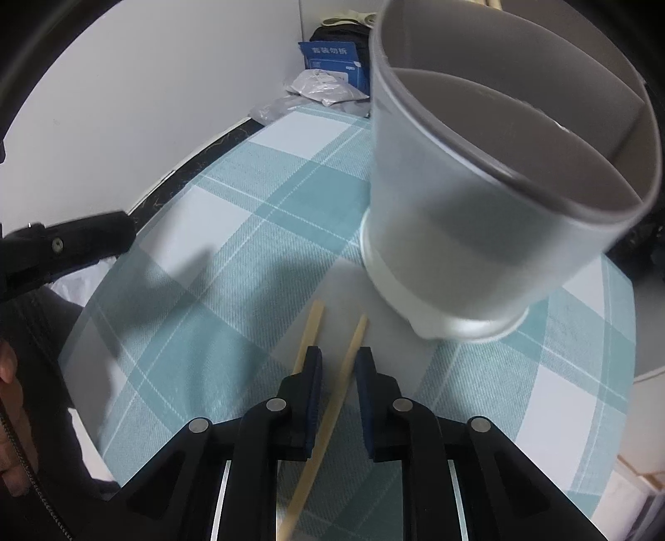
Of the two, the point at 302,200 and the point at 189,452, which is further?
the point at 302,200

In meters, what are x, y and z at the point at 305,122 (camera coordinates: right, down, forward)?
(-0.036, -0.173, 0.226)

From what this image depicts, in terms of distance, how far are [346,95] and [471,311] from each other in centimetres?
107.8

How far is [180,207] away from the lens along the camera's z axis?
17.3cm

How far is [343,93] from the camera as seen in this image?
82.1cm

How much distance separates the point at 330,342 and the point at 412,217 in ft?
0.258

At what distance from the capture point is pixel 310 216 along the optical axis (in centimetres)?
16.7

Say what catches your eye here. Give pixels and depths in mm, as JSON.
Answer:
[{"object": "grey utensil holder", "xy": [457, 207], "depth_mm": 58}, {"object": "teal checked tablecloth", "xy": [233, 232], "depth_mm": 161}]

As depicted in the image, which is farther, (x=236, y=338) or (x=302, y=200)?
(x=302, y=200)

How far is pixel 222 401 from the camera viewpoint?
0.375 ft

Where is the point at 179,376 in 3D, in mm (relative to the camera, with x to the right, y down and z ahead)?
(-91, 50, 119)

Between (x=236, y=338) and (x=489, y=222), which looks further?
(x=236, y=338)

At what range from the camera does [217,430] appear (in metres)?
0.063

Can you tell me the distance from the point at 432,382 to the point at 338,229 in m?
0.107

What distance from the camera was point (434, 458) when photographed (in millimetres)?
50

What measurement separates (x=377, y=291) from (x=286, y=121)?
0.698 feet

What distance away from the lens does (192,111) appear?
2.124ft

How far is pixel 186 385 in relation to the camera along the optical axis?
0.383 feet
